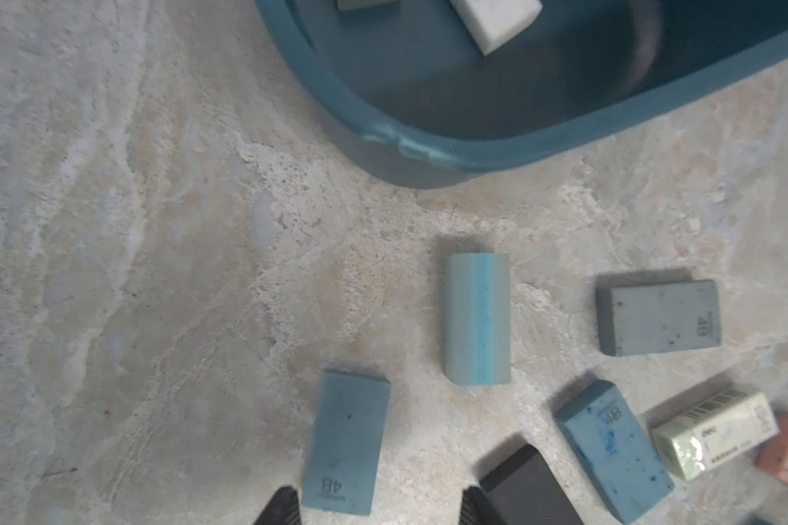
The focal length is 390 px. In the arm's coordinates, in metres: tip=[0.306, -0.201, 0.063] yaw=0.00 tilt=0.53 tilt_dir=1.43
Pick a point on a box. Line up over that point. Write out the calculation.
Box: pixel (436, 154)
Spot straight below the gripper: (372, 441)
Error right in the picture ≈ 0.011 m
Error up in the picture ≈ 0.074 m
Picture right, in the arm's axes = (cos(yaw), sin(yaw)) = (cos(0.00), sin(0.00)) = (1.000, 0.000)
Picture up, in the arm's axes = (-sin(yaw), cos(yaw)) = (0.000, 1.000)
Move = error right · picture right + error up · picture up = 0.011 · (1.000, 0.000) + 0.074 · (0.000, 1.000) = (0.011, 0.074) m
Goal = tip + move = (0.306, -0.201) + (0.011, 0.074) = (0.317, -0.127) m
Distance to move = √(0.011² + 0.074²) = 0.075 m
Lined up before the move (within 0.02 m)? 0.075 ≥ 0.02, so no
